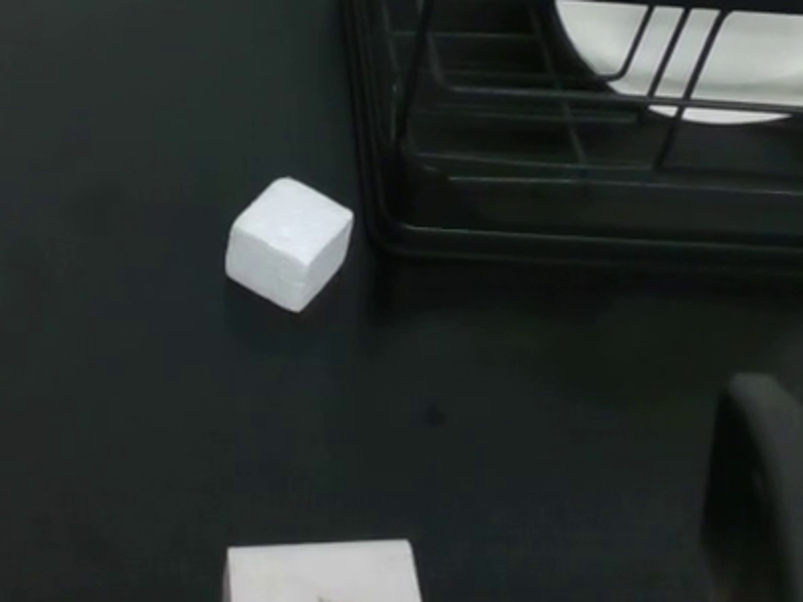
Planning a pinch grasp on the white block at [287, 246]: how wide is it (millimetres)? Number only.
43
